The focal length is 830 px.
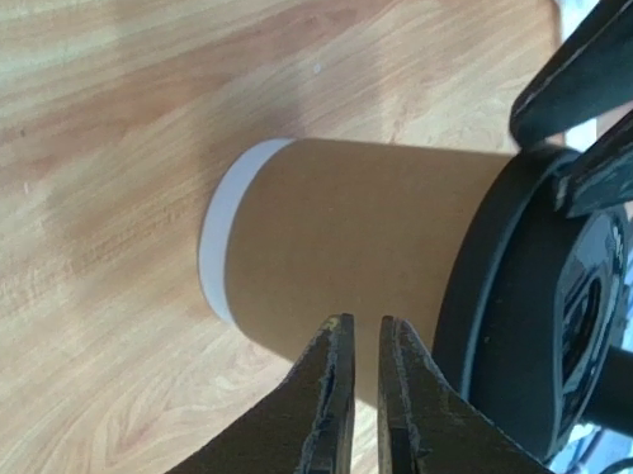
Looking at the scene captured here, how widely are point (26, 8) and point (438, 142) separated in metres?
0.205

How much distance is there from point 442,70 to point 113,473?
0.660ft

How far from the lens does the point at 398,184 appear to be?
0.683 ft

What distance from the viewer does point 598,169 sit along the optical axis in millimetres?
170

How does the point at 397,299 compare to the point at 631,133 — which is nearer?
the point at 631,133

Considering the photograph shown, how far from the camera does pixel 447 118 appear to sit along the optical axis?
0.350 metres

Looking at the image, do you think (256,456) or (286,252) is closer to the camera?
(256,456)

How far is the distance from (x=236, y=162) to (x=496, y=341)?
100mm

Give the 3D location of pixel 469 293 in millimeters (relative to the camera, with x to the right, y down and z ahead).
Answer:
(34, 12, 179)

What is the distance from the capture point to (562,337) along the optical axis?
0.183m

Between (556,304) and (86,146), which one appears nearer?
(556,304)

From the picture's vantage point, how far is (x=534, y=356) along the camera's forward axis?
6.99 inches

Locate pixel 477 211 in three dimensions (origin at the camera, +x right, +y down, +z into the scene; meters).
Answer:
(0.037, -0.006, 0.185)

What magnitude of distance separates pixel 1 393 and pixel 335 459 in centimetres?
13.4

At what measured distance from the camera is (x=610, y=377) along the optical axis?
23.58 inches

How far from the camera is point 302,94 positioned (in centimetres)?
26.3

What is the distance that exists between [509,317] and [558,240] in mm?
21

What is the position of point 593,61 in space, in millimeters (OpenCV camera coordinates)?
(62, -39, 181)

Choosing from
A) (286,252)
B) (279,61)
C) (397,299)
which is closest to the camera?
(397,299)

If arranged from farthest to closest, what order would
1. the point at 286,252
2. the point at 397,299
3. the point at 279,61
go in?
the point at 279,61, the point at 286,252, the point at 397,299

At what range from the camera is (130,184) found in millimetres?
213

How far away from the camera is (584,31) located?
7.04 inches
